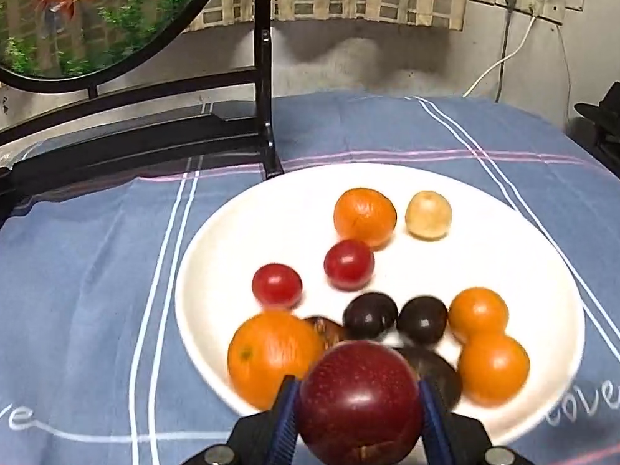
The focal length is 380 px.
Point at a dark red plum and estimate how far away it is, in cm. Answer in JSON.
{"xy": [356, 413], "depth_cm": 9.3}
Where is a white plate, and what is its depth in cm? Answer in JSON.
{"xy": [558, 278], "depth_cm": 23.8}
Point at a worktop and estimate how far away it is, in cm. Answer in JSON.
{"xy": [47, 290], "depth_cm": 22.8}
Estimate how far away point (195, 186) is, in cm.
34.3
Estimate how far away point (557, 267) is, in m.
0.24
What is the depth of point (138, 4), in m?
0.22
